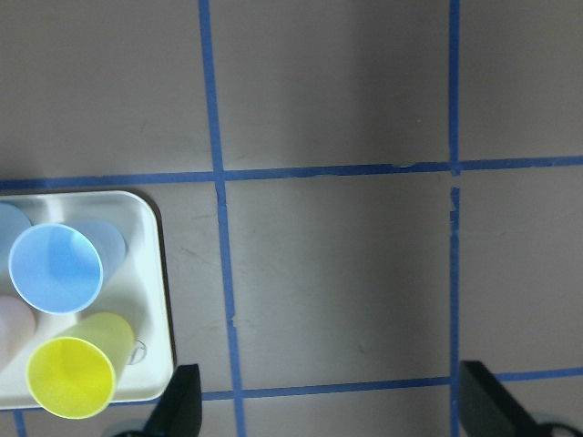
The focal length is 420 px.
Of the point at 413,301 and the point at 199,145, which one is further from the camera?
the point at 413,301

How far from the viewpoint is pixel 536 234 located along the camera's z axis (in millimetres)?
447

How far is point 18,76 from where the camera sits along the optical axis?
1.319 feet

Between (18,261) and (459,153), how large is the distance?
0.419 meters

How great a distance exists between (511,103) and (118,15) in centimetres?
39.1

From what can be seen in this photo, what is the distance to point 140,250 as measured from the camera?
16.97 inches

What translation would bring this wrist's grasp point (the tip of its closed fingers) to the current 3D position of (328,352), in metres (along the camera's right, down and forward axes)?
(0.025, 0.087, 0.301)

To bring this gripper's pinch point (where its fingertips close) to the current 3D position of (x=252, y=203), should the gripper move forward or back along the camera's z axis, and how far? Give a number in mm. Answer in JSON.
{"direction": "forward", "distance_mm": 270}

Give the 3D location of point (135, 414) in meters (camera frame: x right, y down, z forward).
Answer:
(-0.175, 0.214, 0.464)

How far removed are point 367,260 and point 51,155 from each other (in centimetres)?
33.5

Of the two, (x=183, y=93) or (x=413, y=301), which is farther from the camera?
(x=413, y=301)

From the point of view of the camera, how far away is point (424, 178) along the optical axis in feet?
1.419

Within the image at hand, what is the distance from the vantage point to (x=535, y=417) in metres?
0.484

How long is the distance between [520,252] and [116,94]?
444mm

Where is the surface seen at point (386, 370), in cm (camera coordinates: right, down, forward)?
(10.2, 16.6, 46.7)

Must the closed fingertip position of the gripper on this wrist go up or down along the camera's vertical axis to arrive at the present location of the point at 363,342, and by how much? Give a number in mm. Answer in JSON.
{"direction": "down", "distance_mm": 76}

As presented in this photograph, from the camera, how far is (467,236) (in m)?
0.445

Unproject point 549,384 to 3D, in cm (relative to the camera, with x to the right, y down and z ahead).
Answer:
(29.0, 18.7, 47.8)

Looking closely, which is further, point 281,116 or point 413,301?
point 413,301

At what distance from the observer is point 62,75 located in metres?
0.403

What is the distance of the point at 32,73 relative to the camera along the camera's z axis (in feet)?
1.319

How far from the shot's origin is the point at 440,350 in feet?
1.528

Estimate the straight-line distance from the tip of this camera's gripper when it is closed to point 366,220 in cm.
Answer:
29.0

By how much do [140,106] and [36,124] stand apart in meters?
0.103

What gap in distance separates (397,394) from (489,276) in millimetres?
166
